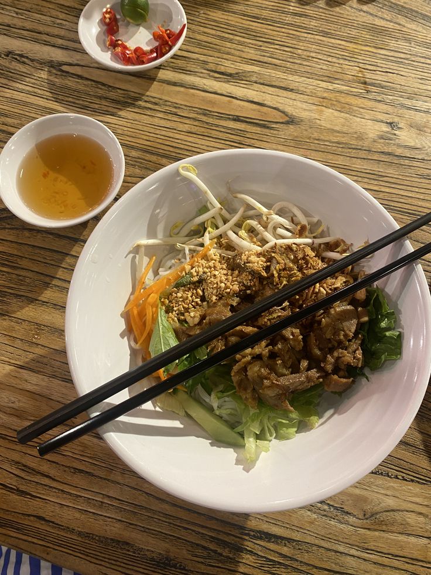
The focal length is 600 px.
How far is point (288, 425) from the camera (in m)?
0.334
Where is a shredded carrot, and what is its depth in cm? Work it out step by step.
Position in the image: (150, 302)
Endpoints: (134, 339), (212, 241)
Size in pixels = √((212 - 134)² + (339 - 241)²) = 125 px
Actual size ≈ 7.1 cm
Distance = focal length × actual size / size in pixels = 600 × 7.1 / 125 = 34.1 cm
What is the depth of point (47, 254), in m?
0.396
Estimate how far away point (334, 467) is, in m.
0.307
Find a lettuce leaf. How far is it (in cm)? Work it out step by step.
Position in the image: (261, 415)
Endpoints: (195, 395), (315, 426)
Size in pixels = √((315 - 195)² + (426 - 395)²) = 124 px
Actual size ≈ 6.9 cm
Distance = focal length × actual size / size in pixels = 600 × 6.9 / 124 = 33.4 cm
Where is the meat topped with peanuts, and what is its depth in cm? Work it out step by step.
Position in the image: (287, 347)
Endpoints: (182, 277), (361, 361)
Size in pixels = √((361 - 182)² + (361 - 277)²) = 198 px
Actual size ≈ 11.2 cm
Distance = focal length × actual size / size in pixels = 600 × 11.2 / 198 = 33.9 cm
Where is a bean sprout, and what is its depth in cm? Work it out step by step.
Position in the image: (201, 185)
Endpoints: (181, 163), (228, 217)
Size in pixels = √((228 - 181)² + (217 - 163)²) = 72 px
Actual size ≈ 4.1 cm
Distance = focal length × actual size / size in pixels = 600 × 4.1 / 72 = 34.2 cm
